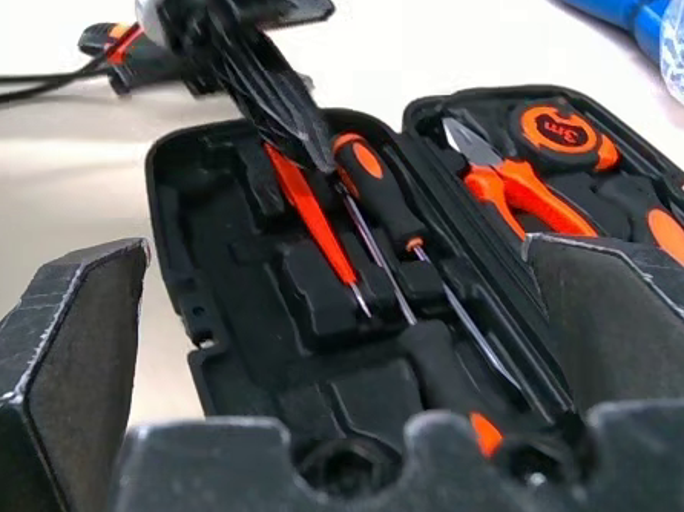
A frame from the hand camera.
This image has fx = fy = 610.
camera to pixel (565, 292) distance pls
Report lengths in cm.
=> approx. 9.1cm
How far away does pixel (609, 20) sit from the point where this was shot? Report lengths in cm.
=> approx. 50.9cm
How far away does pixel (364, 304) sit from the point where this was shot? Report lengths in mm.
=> approx. 264mm
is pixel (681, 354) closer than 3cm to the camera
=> no
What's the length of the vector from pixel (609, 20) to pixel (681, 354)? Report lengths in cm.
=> approx. 52.0cm
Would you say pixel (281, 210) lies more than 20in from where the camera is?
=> no
